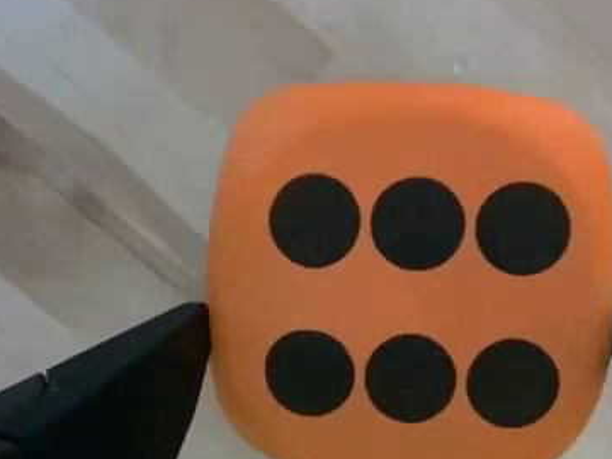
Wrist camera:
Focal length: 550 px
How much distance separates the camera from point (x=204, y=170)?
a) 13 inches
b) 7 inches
b
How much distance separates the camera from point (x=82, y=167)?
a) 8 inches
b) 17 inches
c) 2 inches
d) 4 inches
a
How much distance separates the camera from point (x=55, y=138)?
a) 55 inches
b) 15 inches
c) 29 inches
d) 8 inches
d
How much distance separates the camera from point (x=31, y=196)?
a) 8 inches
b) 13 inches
a
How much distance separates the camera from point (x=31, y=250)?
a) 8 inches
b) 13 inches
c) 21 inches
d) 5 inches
a
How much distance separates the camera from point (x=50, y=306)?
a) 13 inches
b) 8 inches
b
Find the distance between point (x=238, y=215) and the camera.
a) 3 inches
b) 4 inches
b
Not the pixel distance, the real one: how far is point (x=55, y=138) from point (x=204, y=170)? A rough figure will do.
2 inches
